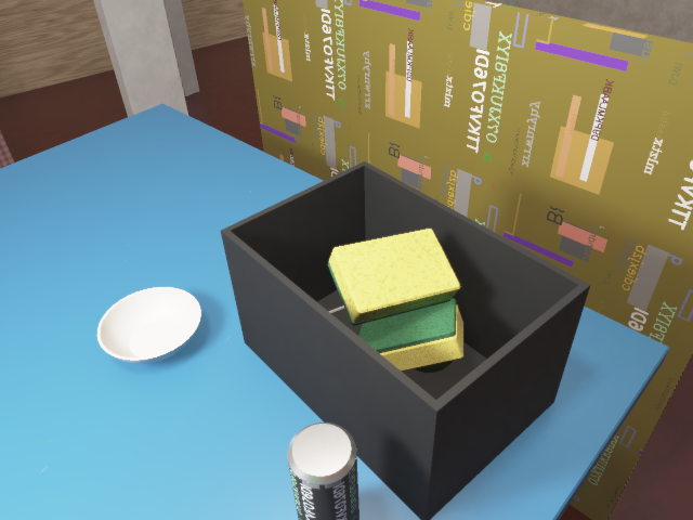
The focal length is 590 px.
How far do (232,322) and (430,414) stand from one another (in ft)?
1.216

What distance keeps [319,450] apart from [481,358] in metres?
0.293

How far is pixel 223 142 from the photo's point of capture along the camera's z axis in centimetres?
110.6

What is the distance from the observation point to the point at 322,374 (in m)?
0.566

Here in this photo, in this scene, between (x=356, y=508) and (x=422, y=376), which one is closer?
(x=356, y=508)

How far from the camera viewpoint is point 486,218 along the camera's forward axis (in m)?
1.124

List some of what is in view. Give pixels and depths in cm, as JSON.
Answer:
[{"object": "sponge", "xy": [418, 336], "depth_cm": 55.9}, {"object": "bowl", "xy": [149, 325], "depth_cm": 73.7}]

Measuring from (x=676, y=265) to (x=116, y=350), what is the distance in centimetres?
81.3

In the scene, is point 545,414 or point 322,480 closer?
point 322,480

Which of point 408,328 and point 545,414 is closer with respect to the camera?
point 408,328

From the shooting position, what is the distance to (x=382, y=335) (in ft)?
1.926

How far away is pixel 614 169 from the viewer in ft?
2.946

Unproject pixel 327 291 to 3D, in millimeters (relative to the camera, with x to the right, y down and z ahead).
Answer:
(-25, 42, 765)

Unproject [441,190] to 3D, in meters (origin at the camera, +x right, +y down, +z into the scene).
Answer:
(0.188, -0.139, 1.170)

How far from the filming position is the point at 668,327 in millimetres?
969

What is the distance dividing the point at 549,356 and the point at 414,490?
0.173 meters

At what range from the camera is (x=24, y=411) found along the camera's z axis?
64.8cm

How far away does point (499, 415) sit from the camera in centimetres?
52.8
